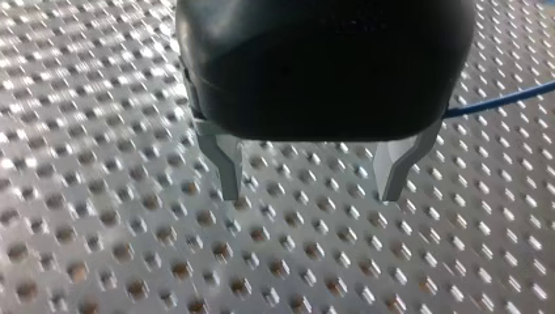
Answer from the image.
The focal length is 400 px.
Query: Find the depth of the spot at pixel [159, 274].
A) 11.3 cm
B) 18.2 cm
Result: B
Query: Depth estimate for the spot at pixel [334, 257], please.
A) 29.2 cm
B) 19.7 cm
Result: B
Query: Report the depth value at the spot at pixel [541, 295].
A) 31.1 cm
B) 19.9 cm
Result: B
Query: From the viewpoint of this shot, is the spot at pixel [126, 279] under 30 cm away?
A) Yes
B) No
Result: A
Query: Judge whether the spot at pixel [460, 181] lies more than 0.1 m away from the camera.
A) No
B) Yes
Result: B
